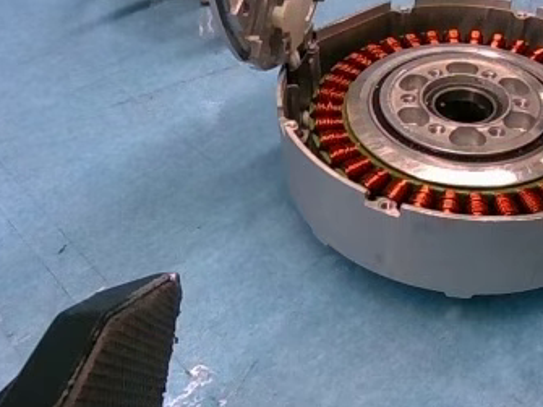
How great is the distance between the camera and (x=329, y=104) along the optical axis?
157 mm

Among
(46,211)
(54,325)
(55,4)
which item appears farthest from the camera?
(55,4)

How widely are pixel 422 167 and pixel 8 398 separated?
0.312ft

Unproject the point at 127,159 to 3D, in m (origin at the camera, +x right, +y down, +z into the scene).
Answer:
(-0.041, -0.012, 0.185)

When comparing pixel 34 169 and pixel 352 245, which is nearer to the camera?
pixel 352 245

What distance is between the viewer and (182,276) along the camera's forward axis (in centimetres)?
15.3

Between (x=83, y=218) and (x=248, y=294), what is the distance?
5.1cm

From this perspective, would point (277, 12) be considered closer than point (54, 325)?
No

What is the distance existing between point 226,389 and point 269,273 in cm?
3.2

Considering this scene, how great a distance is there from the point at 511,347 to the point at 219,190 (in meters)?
0.084

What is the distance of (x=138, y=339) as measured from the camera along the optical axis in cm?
8.9

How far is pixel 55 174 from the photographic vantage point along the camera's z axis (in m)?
0.183

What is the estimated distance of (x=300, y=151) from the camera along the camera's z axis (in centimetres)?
13.6

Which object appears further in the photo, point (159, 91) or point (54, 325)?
point (159, 91)

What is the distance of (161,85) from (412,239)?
0.117m

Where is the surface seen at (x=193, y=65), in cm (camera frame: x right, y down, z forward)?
(-2.6, -4.7, 21.9)

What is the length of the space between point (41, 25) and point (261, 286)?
0.152 meters

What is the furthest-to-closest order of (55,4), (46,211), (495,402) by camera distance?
(55,4) → (46,211) → (495,402)

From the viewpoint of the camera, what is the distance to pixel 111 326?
0.080m

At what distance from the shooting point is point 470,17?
0.179 m

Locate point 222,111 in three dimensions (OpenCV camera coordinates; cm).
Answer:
(-1.5, -2.9, 19.9)

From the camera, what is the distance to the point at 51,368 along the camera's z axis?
73 mm

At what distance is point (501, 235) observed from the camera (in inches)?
4.65
